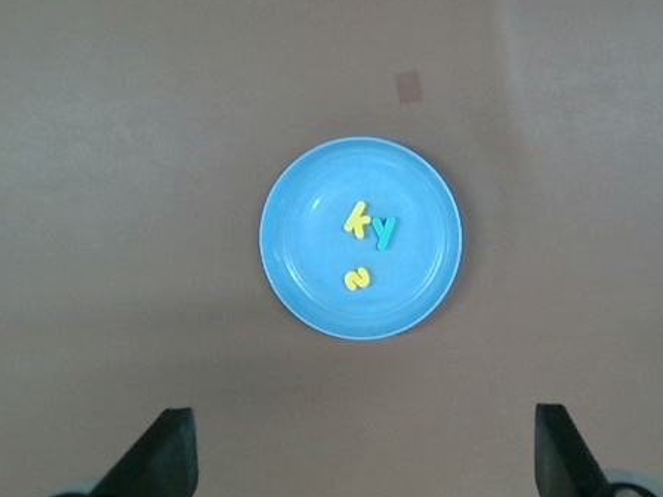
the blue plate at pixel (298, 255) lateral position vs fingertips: left by 9.7 cm
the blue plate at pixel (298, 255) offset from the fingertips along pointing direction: 41.2 cm
